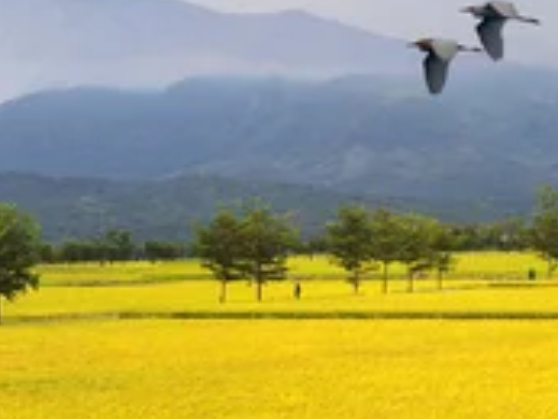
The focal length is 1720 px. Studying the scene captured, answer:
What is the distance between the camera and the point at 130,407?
45.4 m

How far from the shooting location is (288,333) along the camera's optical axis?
75237 mm

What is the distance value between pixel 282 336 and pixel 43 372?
1839cm

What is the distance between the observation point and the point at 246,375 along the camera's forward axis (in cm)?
5457

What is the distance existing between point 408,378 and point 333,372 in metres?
3.59

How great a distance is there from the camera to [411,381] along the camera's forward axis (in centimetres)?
5155

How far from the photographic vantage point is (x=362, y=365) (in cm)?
5772

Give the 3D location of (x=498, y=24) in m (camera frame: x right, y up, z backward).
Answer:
(1.97, 1.67, -15.58)

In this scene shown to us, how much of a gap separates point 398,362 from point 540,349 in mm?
6205

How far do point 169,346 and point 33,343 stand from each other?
22.1ft

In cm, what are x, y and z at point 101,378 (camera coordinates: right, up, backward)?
(-556, -530, -5392)

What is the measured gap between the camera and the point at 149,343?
70.0m

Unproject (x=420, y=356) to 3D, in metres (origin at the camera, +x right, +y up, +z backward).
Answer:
(4.99, -5.18, -61.43)

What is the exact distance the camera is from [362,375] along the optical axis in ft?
177

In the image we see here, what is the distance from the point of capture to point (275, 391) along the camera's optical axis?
49228mm

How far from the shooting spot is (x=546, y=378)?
5098 cm
